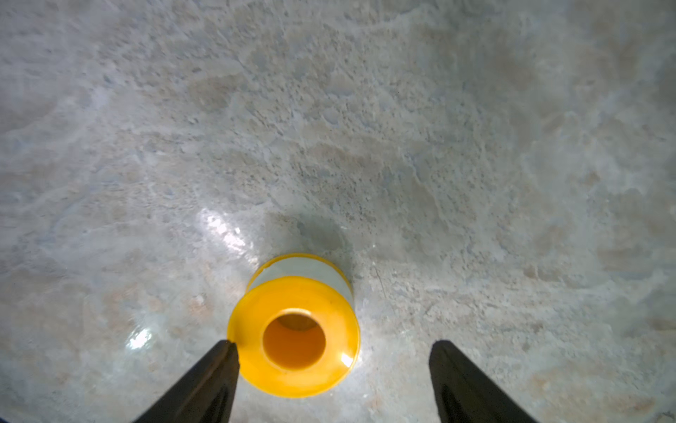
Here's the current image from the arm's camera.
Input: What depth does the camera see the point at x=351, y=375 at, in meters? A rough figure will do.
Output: Around 0.14 meters.
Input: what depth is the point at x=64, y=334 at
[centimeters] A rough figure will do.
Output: That's 13 centimeters.
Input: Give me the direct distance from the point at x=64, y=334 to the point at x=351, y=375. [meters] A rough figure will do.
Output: It's about 0.17 meters.
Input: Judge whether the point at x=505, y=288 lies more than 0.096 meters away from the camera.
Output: Yes
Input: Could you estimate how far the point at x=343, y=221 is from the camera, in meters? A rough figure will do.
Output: About 0.12 meters.
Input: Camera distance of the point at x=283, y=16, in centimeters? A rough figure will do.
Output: Somewhere near 10 centimeters.
